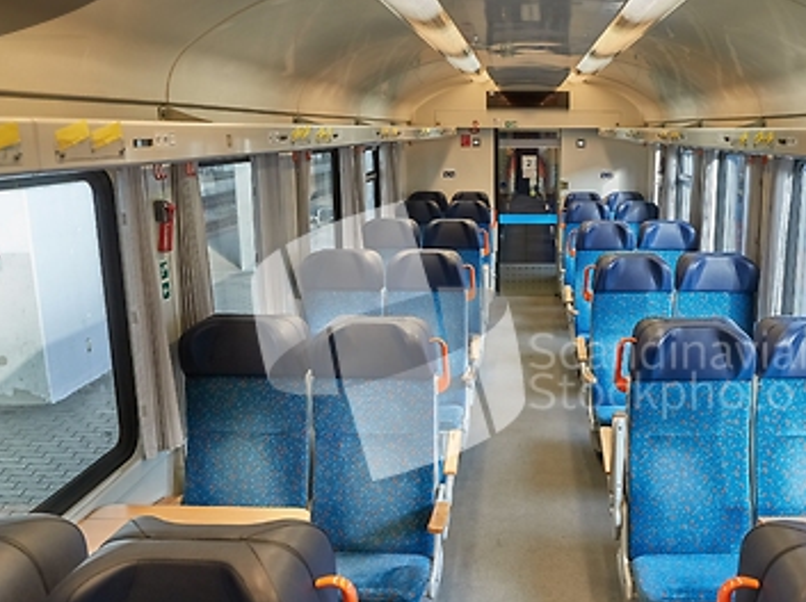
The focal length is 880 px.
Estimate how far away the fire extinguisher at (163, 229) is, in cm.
449.6
